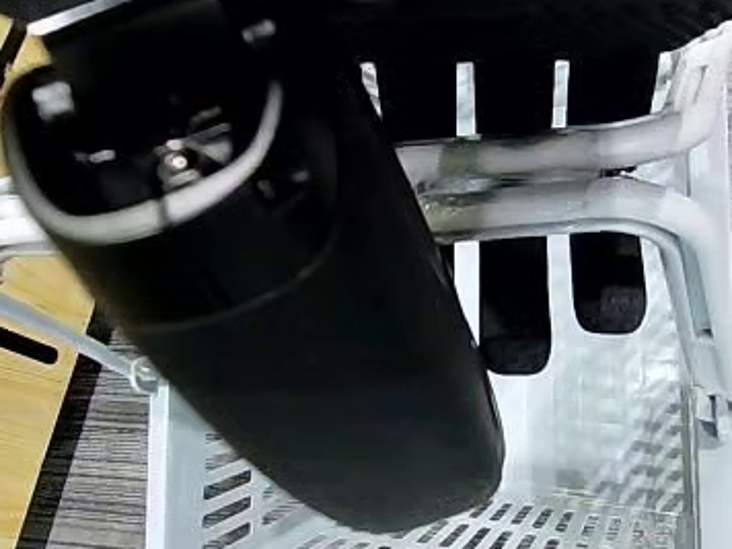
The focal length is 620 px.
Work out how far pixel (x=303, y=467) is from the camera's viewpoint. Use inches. 3 in
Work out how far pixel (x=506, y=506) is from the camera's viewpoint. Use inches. 16 in
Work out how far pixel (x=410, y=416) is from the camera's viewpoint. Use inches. 3 in
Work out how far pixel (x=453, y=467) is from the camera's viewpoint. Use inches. 4 in
